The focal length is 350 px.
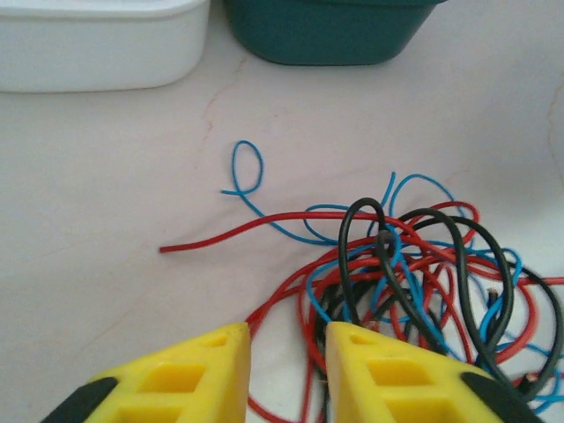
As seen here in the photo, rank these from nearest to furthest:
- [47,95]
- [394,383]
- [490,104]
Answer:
1. [394,383]
2. [47,95]
3. [490,104]

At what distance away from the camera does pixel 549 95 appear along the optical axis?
0.308 m

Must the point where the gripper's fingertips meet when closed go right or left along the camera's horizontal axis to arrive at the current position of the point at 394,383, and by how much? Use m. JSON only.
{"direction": "right", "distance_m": 0.022}

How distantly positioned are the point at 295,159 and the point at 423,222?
0.084m

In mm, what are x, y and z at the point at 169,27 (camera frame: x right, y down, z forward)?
(-56, -91, 170)

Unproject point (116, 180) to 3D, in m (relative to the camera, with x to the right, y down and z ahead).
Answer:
(-0.089, -0.016, 0.184)

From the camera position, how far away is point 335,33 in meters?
0.221

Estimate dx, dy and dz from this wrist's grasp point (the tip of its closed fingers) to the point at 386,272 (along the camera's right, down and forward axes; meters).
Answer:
(0.038, -0.011, 0.040)

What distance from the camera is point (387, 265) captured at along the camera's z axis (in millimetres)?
134

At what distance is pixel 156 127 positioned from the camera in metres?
0.204

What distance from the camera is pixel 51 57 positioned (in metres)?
0.166

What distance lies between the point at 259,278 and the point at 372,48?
17.9 centimetres

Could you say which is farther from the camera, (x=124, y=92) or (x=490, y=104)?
(x=490, y=104)

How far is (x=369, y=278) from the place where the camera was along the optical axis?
6.56 inches

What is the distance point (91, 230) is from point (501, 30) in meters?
0.400

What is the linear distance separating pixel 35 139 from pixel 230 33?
0.480 feet

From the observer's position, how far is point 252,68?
0.790 ft

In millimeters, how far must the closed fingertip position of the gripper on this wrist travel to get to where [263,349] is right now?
78

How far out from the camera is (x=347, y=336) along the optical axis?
8.0 cm

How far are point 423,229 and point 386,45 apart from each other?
133mm

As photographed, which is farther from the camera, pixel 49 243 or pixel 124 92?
pixel 124 92

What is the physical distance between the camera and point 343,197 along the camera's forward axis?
212 millimetres

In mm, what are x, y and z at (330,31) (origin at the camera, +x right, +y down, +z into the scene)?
(30, -113, 217)

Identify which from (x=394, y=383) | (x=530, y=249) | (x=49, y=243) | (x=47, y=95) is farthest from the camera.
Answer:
(x=530, y=249)

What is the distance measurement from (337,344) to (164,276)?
0.380ft

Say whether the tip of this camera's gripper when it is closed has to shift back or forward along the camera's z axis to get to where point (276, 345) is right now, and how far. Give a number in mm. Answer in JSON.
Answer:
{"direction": "forward", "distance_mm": 73}
